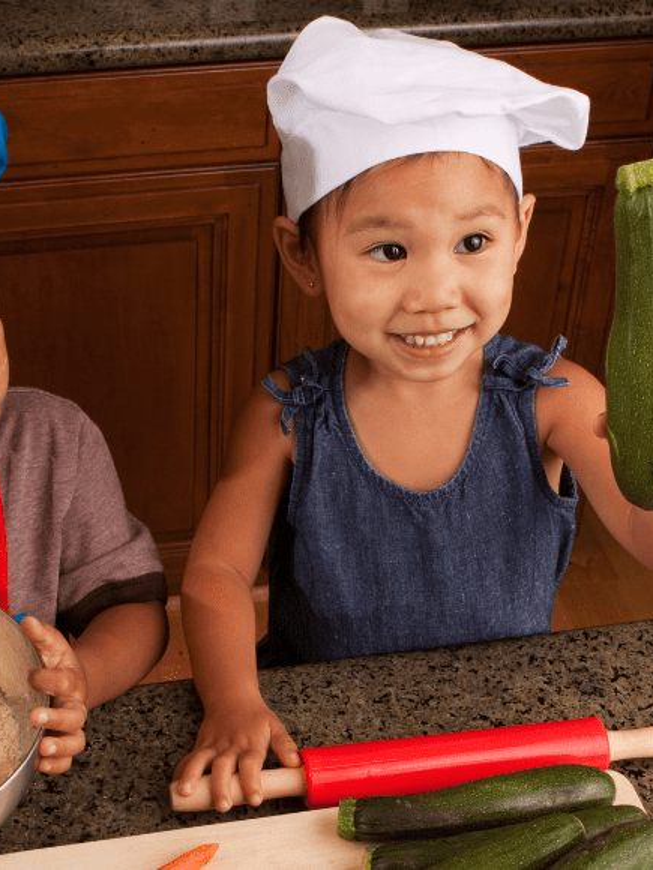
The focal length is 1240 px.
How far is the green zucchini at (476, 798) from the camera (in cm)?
76.8
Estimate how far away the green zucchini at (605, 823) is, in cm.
74.9
